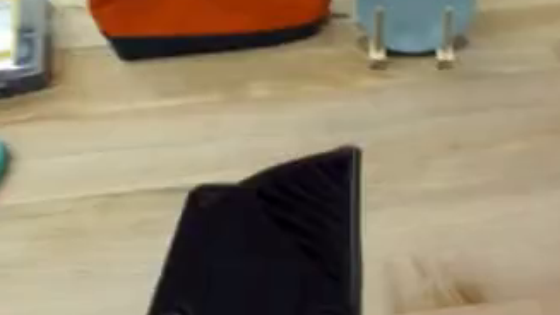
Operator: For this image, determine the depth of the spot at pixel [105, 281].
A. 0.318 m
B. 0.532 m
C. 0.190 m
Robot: B
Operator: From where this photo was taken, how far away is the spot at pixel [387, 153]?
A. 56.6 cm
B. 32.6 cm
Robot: A
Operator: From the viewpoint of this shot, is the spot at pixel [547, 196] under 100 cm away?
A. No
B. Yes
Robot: B
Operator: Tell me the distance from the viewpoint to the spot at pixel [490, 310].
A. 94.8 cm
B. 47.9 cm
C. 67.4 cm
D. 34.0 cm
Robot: B
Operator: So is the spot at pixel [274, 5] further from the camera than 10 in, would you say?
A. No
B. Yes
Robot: B
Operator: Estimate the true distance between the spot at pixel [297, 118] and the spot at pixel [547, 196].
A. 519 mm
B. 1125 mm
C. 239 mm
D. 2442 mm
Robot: C
